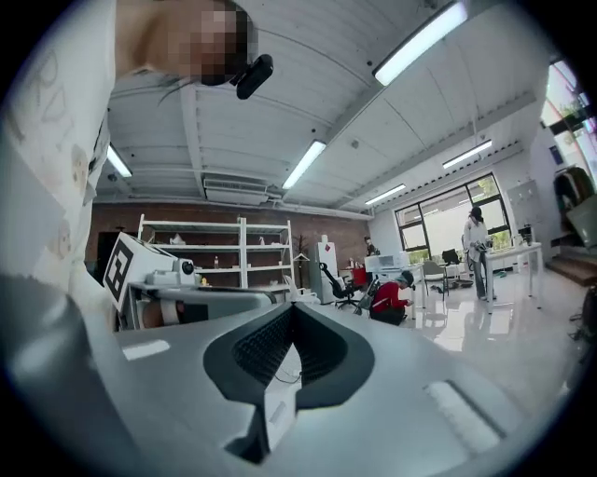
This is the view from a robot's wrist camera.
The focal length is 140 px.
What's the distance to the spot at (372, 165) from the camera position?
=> Its depth is about 260.8 cm.
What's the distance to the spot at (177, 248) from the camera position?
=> Maybe 212.0 cm.
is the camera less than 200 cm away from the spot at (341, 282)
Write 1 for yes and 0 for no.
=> 0
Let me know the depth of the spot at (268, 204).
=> I'd say 344.4 cm.
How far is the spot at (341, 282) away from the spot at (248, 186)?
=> About 279.6 cm apart.
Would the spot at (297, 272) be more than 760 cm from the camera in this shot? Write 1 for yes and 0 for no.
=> 0
